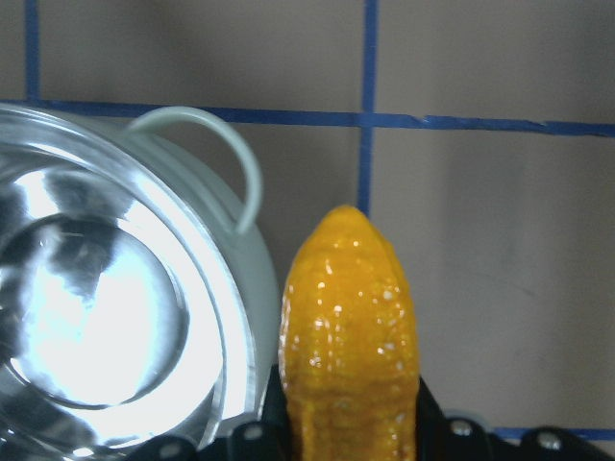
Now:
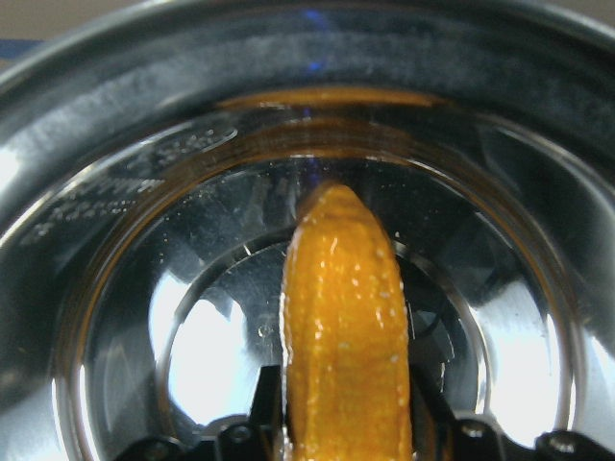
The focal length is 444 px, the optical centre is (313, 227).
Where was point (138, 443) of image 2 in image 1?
on the gripper
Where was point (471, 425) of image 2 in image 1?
on the gripper
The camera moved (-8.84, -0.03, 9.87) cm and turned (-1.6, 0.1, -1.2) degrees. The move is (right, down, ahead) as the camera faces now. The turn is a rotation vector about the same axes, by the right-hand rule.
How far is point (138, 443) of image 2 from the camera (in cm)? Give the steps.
Same point in image 1: it moves with the camera, so can't triangulate
Estimated depth ~ 10.6 cm
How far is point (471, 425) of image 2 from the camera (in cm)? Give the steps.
Same point in image 1: it moves with the camera, so can't triangulate
Estimated depth ~ 11.3 cm
